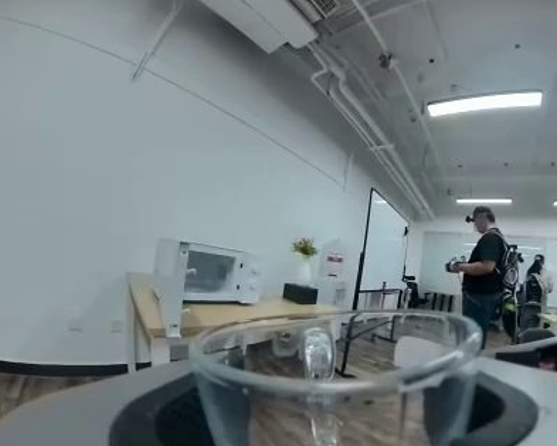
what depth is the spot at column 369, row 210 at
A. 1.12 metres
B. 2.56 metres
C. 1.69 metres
C

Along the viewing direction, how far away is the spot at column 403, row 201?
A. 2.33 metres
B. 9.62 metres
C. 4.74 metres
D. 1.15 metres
C

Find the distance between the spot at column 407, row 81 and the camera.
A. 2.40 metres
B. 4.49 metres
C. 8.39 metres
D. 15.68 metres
A

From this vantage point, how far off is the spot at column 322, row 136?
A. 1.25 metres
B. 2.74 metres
B

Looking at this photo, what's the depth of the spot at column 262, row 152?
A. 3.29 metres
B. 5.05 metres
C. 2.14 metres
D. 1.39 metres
C

